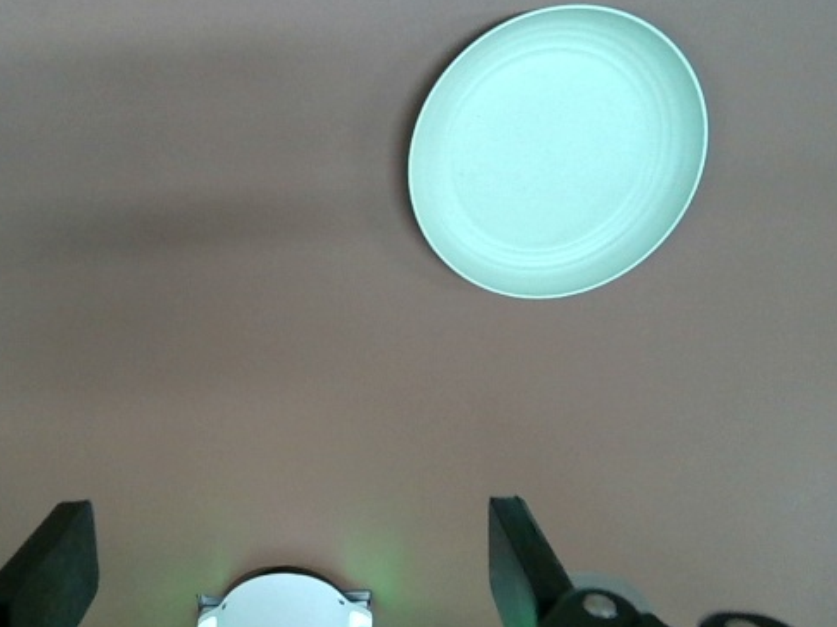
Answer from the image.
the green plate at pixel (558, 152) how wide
22.8 centimeters
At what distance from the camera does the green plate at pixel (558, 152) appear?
51.1 centimeters
